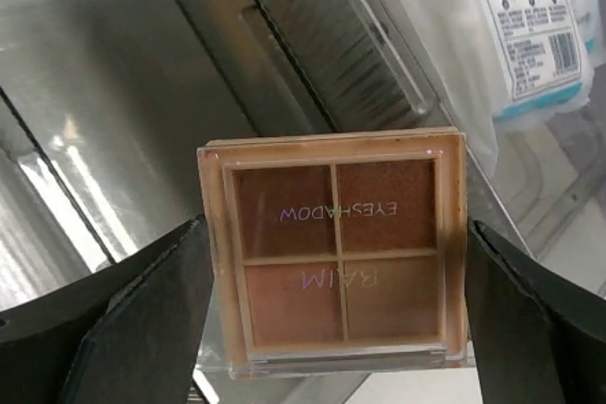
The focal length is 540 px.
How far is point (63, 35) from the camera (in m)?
0.266
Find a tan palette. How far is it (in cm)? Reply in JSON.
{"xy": [338, 230], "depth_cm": 14.2}
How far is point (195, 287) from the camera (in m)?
0.132
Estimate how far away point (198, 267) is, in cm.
13.4
